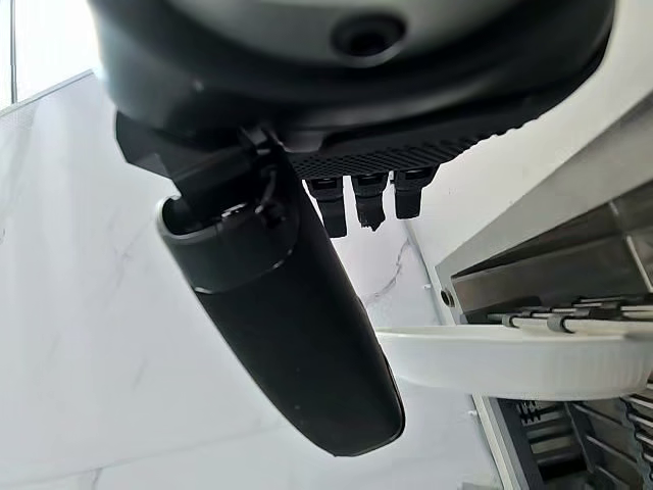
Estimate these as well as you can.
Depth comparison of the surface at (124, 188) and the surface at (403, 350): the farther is the surface at (124, 188).
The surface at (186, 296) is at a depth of 576 mm.
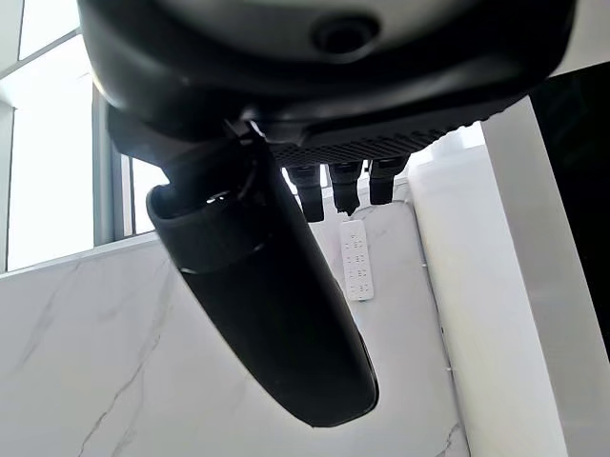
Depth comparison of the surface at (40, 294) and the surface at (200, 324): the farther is the surface at (40, 294).
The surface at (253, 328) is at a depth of 65 mm.
